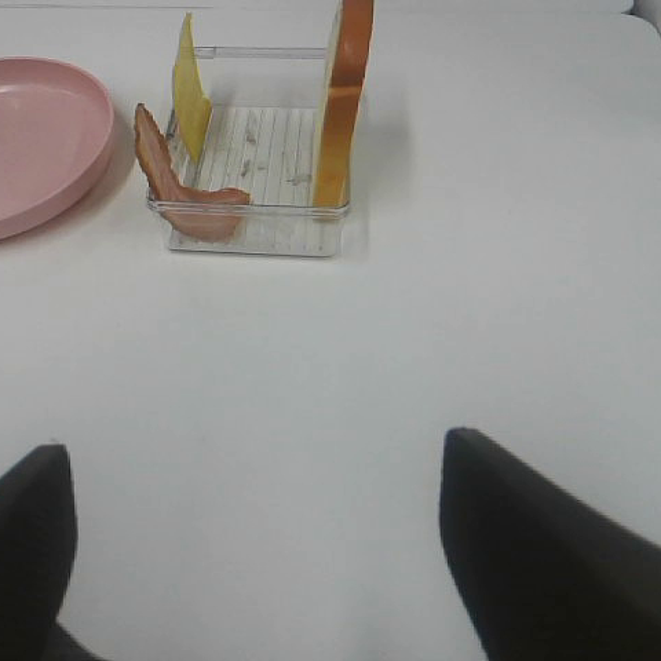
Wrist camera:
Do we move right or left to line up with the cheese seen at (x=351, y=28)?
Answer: right
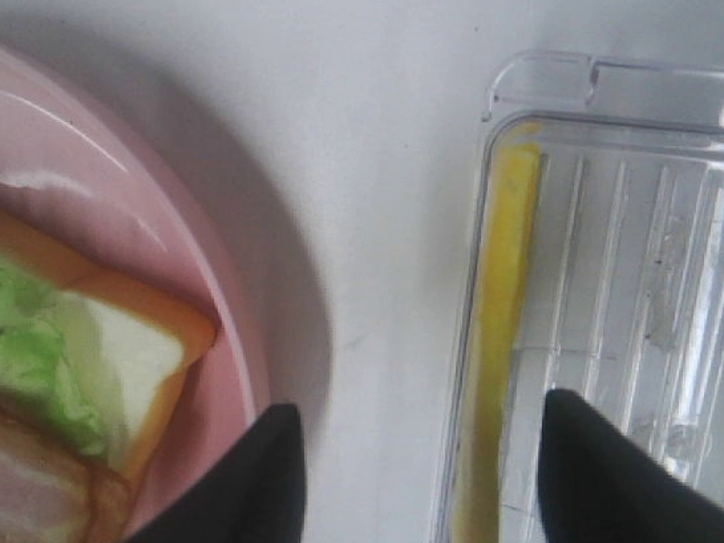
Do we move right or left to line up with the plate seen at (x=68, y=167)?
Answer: left
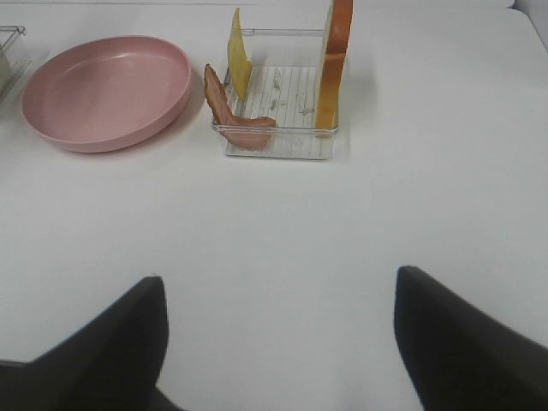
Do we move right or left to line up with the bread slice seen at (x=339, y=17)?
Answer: right
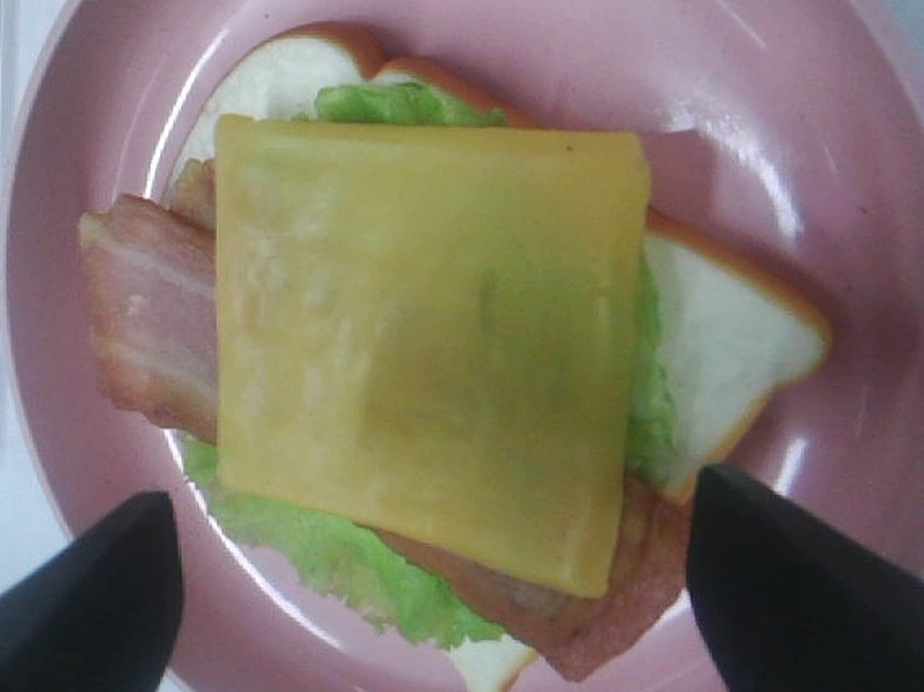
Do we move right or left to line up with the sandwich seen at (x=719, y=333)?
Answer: right
